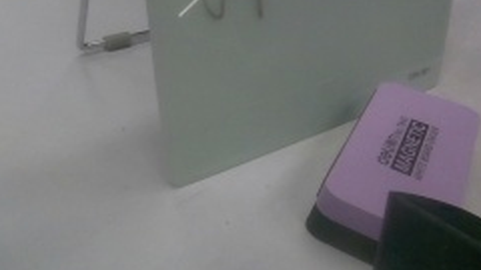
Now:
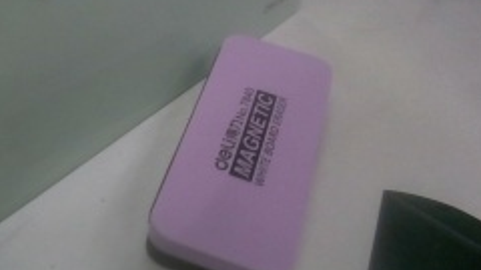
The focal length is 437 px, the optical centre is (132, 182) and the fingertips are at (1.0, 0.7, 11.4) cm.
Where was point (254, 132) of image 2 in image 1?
[410, 145]
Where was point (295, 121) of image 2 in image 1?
[447, 144]
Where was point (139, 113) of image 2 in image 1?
[300, 133]
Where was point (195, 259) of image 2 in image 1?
[360, 222]
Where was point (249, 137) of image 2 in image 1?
[406, 147]
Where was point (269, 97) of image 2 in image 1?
[422, 125]
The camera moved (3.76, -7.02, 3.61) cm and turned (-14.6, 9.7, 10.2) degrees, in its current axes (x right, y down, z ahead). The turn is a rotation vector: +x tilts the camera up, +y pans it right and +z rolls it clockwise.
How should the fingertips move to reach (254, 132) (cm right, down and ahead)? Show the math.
Same point in image 1: (410, 145)
Lens distortion: small
Without the rotation = (410, 145) rotated by (14.6, -9.7, -10.2) degrees = (310, -6)
Shift in y = -6 - 132 = -138 px
Pixels from centre = -6 - 182 = -188 px
Depth = (focal length × move down - pixels from centre × move ahead) / shift = (437 × (-7.02) - (-188) × 3.61) / (-138) = (-3067.74 - (-678.68)) / (-138) = -2389.06 / (-138) = 17.3 cm
Right of the camera = (x - centre x) × depth / focal length = (254 - 132) × 17.3 / 437 = 4.8 cm
Down from the camera = (y - centre y) × depth / focal length = (132 - 182) × 17.3 / 437 = -2.0 cm
From the fingertips = (right, down, depth) - fingertips = (4.8, -2.0, 17.3) - (1.0, 0.7, 11.4) = (3.8, -2.7, 5.9) cm
Is that point where the fingertips would close? no
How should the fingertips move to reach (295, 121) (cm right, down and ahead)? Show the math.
Same point in image 1: (447, 144)
Lens distortion: small
Without the rotation = (447, 144) rotated by (14.6, -9.7, -10.2) degrees = (342, -12)
Shift in y = -12 - 121 = -133 px
Pixels from centre = -12 - 182 = -194 px
Depth = (focal length × move down - pixels from centre × move ahead) / shift = (437 × (-7.02) - (-194) × 3.61) / (-133) = (-3067.74 - (-700.34)) / (-133) = -2367.4 / (-133) = 17.8 cm
Right of the camera = (x - centre x) × depth / focal length = (295 - 132) × 17.8 / 437 = 6.6 cm
Down from the camera = (y - centre y) × depth / focal length = (121 - 182) × 17.8 / 437 = -2.5 cm
From the fingertips = (right, down, depth) - fingertips = (6.6, -2.5, 17.8) - (1.0, 0.7, 11.4) = (5.6, -3.2, 6.4) cm
Is that point where the fingertips would close? no
